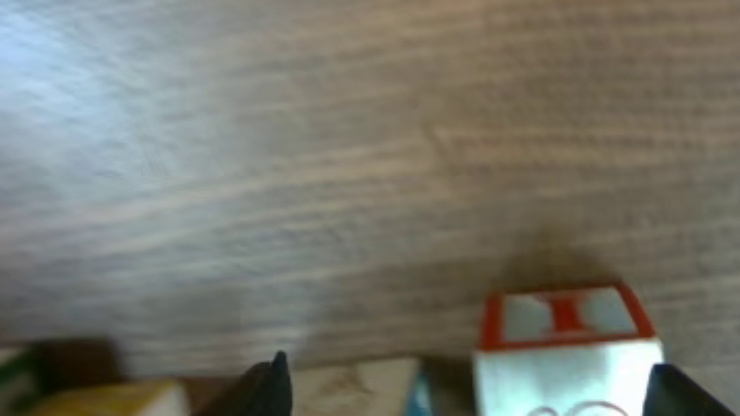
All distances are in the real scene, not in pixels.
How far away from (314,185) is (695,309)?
8.1 centimetres

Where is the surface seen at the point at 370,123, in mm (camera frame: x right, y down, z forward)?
(0, -17, 136)

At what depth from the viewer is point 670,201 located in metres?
0.126

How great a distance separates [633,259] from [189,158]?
9.3 cm

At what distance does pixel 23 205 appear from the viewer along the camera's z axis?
6.08 inches

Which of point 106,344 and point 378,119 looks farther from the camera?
point 106,344

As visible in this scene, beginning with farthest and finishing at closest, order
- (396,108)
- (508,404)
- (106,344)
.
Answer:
1. (106,344)
2. (396,108)
3. (508,404)

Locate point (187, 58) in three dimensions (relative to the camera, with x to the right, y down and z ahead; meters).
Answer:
(-0.036, -0.031, 0.141)

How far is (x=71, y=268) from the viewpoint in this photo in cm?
15.5

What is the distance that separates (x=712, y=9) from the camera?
11.8cm

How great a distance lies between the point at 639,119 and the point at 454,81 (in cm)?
3.7

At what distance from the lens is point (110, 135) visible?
147 mm

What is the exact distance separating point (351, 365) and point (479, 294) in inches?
1.21

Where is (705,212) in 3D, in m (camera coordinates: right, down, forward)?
(0.066, 0.001, 0.125)

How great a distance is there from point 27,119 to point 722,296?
14.8 cm

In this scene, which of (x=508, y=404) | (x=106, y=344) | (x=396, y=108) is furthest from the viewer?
(x=106, y=344)

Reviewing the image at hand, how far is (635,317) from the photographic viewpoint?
4.51 inches

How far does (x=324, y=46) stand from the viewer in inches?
5.30

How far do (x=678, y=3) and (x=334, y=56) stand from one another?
68 millimetres

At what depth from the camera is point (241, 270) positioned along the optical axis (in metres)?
0.147

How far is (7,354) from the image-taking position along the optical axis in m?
0.156

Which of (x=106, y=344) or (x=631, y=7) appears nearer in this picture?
(x=631, y=7)

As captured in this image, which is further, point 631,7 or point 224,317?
point 224,317
